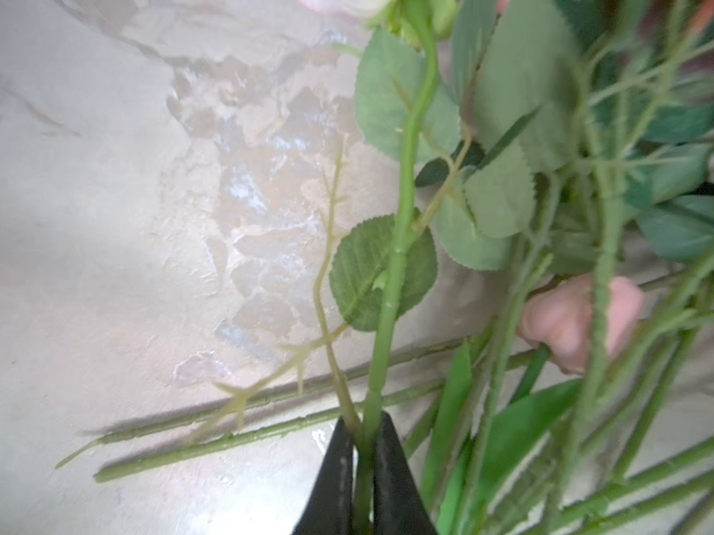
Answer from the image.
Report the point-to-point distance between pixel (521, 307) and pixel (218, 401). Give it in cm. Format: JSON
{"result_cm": 14.5}

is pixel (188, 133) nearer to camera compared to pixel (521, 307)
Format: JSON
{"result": false}

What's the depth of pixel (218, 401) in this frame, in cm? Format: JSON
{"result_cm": 14.9}

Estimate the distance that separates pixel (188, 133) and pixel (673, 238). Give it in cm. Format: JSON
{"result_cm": 26.5}

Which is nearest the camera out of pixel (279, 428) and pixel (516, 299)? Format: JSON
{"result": "pixel (516, 299)"}

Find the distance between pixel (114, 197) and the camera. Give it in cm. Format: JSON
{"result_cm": 16.1}

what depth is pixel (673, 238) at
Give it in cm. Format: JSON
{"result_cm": 15.4}

